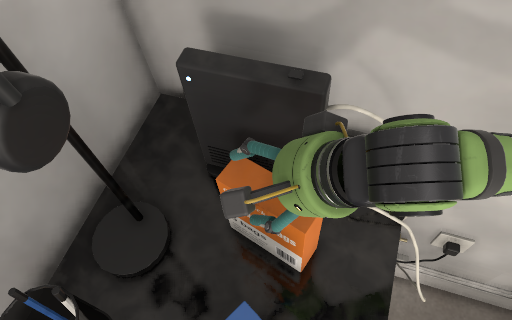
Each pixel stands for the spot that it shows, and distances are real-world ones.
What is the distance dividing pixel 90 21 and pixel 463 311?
1.346 meters

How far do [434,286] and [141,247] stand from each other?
106.1 cm

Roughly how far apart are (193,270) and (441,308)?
1005mm

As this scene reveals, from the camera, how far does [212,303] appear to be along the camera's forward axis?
1.926 feet

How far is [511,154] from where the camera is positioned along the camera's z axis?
0.283 metres

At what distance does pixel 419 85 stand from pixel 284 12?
243mm

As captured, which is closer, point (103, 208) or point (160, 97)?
point (103, 208)

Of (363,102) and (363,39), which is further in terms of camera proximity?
(363,102)

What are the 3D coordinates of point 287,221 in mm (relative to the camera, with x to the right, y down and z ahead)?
(34, 66, 408)

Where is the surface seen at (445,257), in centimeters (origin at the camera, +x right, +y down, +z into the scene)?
(54.8, 28.2, 109.7)

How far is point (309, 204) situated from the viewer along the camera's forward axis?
345 millimetres

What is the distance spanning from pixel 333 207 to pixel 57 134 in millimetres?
259

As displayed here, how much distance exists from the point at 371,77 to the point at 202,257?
1.333 ft

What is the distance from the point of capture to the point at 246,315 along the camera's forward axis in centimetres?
40.5

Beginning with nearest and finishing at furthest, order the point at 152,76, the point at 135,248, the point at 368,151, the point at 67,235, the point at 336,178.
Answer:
the point at 368,151 → the point at 336,178 → the point at 135,248 → the point at 67,235 → the point at 152,76

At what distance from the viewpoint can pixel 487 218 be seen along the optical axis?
859 mm

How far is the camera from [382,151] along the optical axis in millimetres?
269

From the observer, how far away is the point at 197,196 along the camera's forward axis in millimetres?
687

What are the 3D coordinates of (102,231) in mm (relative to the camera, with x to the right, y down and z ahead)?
(-262, 122, 648)

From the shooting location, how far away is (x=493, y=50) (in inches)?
20.26

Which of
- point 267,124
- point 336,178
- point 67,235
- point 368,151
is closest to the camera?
point 368,151

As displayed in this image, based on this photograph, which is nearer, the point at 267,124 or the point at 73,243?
the point at 267,124

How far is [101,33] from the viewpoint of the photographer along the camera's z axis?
63.3cm
